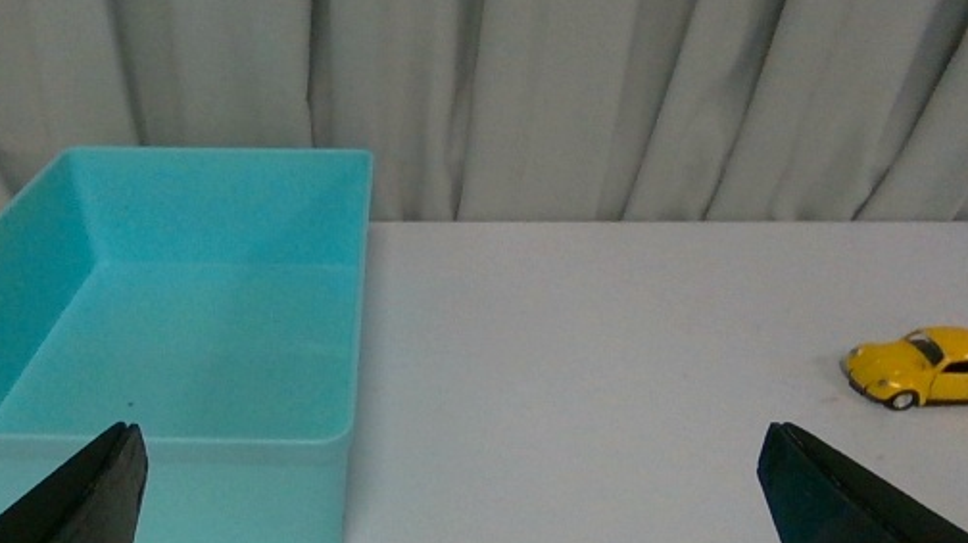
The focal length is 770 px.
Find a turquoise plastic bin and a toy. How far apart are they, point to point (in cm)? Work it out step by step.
Turquoise plastic bin: pixel (169, 290), depth ≈ 60.1 cm
Toy: pixel (938, 363), depth ≈ 45.9 cm
Gap in the image plane ≈ 50.2 cm
Depth gap = 60.1 - 45.9 = 14.2 cm
Total distance = √(gap in the image plane² + depth gap²) = √(50.2² + 14.2²) = 52.2 cm
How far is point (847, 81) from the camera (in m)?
0.600
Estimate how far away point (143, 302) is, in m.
0.587
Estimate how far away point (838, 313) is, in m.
0.586
